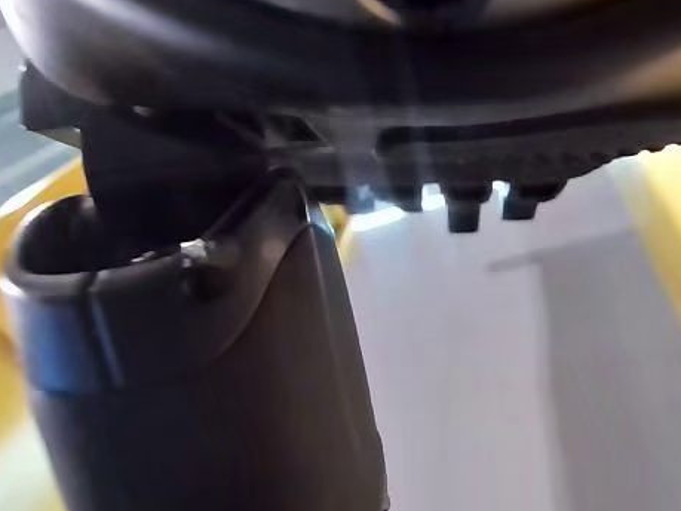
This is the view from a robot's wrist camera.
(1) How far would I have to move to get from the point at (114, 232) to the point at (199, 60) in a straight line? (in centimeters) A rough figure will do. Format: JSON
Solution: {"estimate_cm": 3}
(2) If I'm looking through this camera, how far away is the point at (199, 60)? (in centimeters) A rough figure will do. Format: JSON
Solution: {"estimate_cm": 6}
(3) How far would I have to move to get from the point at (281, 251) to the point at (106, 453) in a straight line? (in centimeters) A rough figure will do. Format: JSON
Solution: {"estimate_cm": 3}
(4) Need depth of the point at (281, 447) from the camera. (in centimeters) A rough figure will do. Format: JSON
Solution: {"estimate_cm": 6}
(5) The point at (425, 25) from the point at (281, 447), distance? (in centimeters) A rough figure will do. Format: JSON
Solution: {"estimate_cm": 6}
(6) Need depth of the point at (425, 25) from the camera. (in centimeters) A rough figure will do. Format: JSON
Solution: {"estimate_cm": 5}
